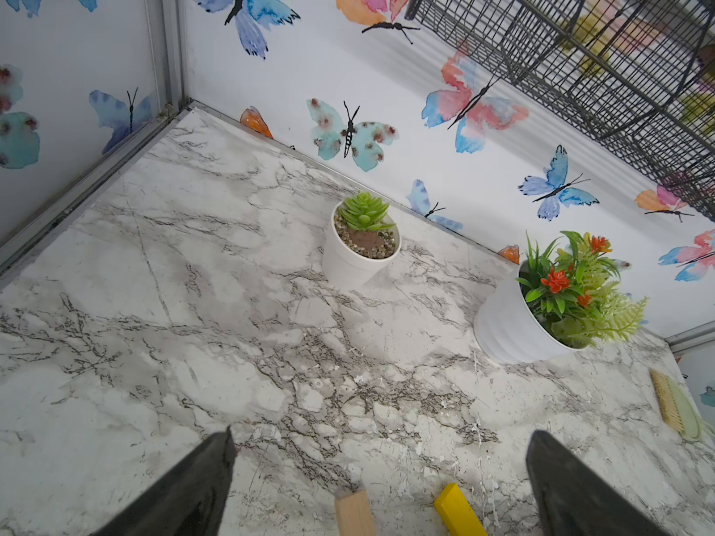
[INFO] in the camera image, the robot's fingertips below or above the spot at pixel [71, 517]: above
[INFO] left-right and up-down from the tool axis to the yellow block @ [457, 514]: right 8.8 cm / down 26.7 cm
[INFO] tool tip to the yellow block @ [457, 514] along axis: 11.2 cm
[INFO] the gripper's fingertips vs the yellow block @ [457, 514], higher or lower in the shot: higher
